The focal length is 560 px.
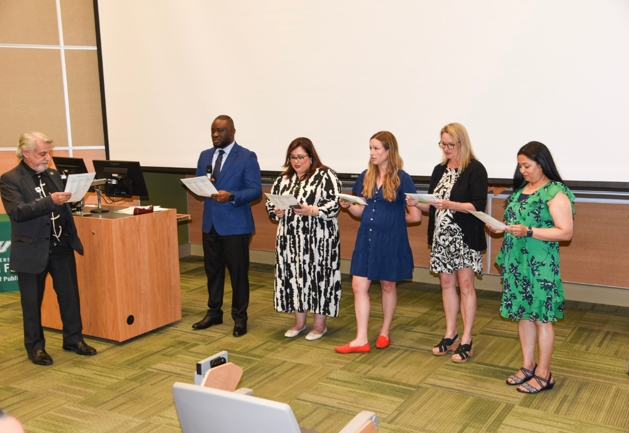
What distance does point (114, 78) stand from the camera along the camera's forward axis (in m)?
6.02

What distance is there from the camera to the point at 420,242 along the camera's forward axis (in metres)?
5.90

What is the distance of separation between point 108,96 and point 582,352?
17.0 feet

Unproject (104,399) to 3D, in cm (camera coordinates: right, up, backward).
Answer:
(-124, -108, -331)

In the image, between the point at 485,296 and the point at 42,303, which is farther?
the point at 485,296

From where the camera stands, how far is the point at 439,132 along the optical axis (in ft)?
14.2

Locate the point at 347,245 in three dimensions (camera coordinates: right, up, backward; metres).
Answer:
(0.37, -0.33, -6.34)

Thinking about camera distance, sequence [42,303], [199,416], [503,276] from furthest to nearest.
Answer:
[42,303] > [503,276] > [199,416]

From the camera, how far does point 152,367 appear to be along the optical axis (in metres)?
3.79

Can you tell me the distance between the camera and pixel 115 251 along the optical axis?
4051 mm

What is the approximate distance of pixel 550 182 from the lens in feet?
9.92

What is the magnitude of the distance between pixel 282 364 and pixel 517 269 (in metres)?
1.66

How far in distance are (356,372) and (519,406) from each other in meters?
1.02

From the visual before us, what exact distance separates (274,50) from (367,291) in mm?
2405

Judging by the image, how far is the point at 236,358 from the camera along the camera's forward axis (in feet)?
12.9

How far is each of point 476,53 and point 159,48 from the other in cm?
319

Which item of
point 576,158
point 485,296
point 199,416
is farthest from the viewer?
point 485,296

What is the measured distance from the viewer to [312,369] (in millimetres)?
3699

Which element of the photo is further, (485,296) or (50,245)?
(485,296)

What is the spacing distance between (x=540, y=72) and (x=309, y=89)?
1893 millimetres

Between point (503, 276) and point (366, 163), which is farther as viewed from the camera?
point (366, 163)

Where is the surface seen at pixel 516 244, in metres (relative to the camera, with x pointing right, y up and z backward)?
(1.13, -0.16, -3.15)

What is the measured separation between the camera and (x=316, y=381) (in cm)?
351
